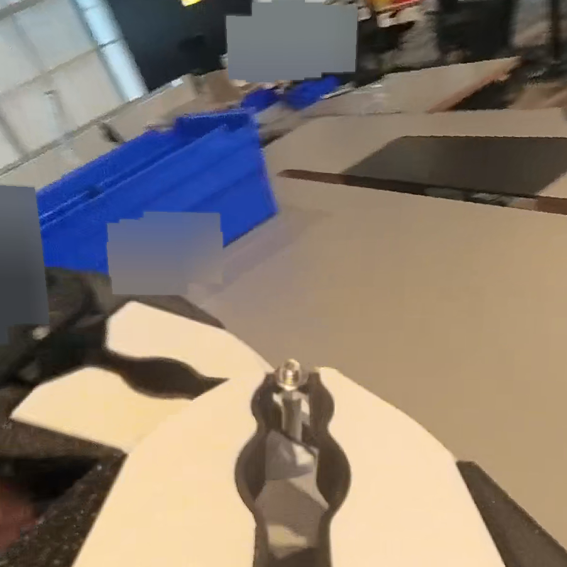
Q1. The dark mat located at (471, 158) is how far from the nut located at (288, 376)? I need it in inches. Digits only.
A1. 17.4

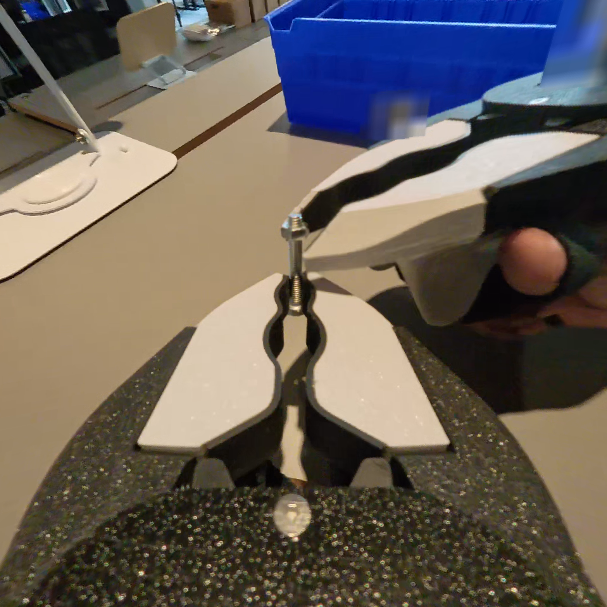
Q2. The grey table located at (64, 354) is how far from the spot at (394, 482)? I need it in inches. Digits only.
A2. 9.5

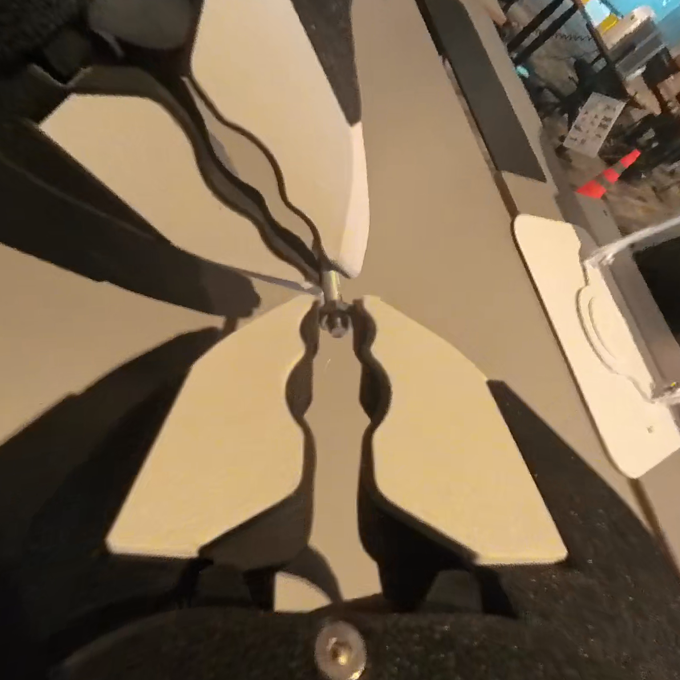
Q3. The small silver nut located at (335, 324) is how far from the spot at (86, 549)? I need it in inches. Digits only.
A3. 3.6

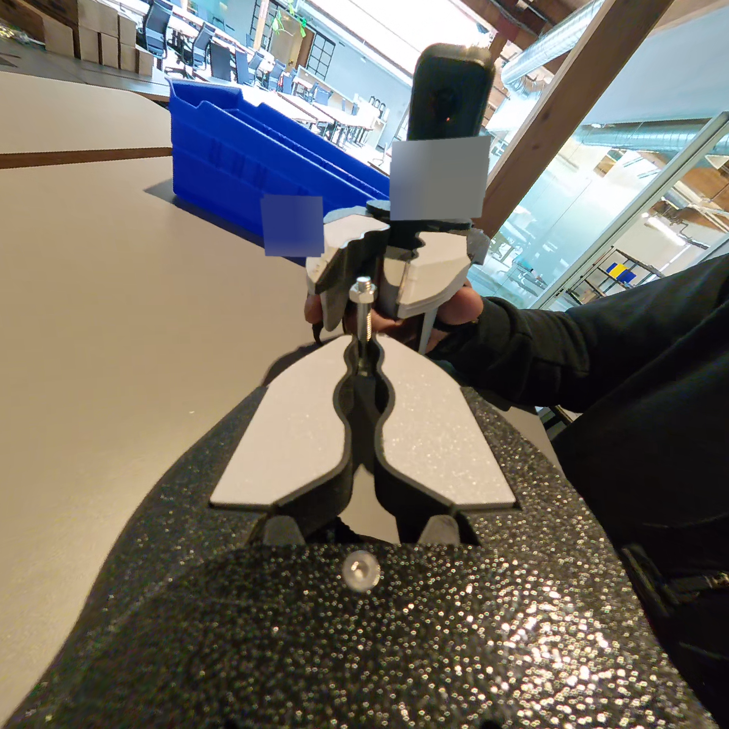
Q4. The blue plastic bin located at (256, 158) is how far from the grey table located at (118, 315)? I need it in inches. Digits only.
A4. 8.6

